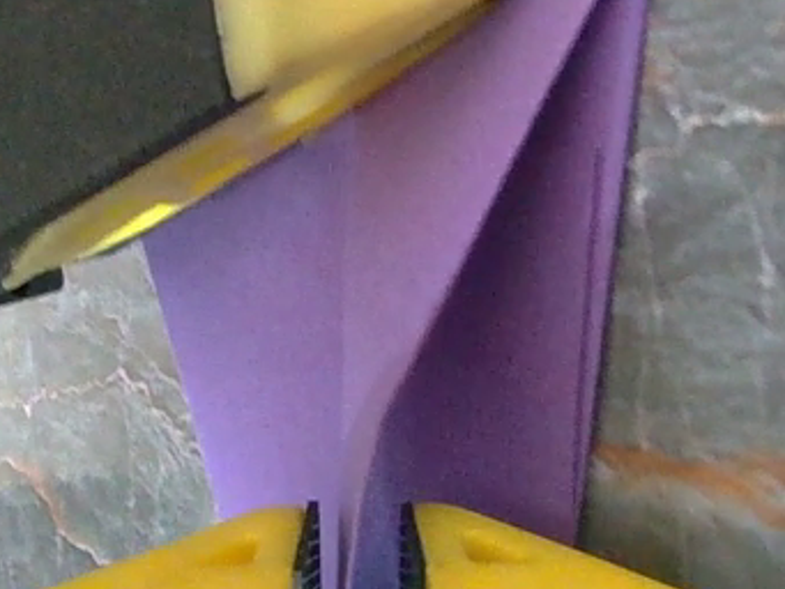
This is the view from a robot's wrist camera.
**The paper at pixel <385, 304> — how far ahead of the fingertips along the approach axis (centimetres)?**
The paper at pixel <385, 304>: 2.4 centimetres.

